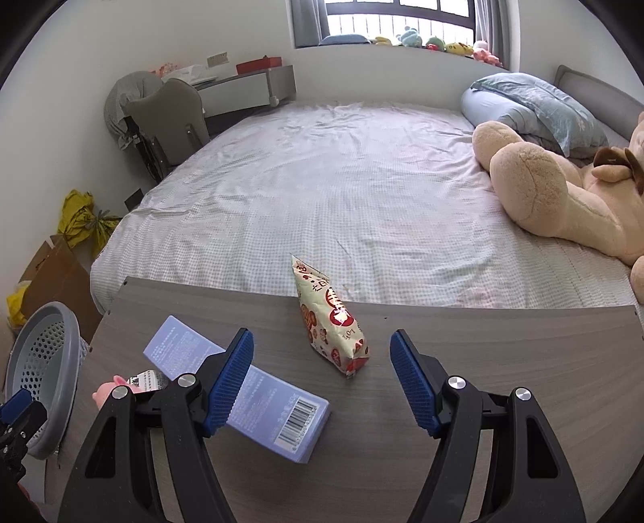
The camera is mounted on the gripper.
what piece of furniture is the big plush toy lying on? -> bed
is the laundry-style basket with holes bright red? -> no, it's grey
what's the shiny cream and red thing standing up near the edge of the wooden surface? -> a snack bag
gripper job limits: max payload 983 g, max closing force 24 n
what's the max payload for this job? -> 983 g
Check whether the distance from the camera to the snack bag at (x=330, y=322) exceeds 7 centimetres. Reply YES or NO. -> YES.
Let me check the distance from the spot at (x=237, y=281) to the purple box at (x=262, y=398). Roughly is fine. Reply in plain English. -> The actual distance between the spot at (x=237, y=281) and the purple box at (x=262, y=398) is close to 26 centimetres.
